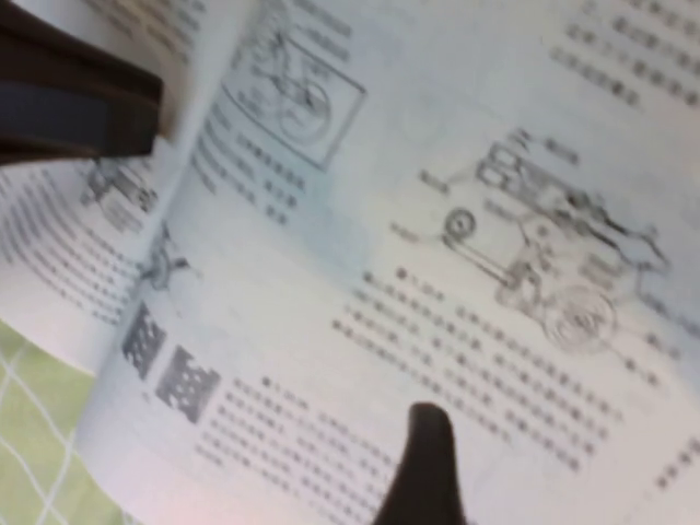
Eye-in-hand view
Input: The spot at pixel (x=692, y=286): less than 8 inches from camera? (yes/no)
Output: yes
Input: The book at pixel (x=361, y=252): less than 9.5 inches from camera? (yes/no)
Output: yes
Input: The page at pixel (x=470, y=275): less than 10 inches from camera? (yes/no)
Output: yes
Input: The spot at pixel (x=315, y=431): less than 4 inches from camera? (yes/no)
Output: no
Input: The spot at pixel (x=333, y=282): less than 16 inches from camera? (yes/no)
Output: yes
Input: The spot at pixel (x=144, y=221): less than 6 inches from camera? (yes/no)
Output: no
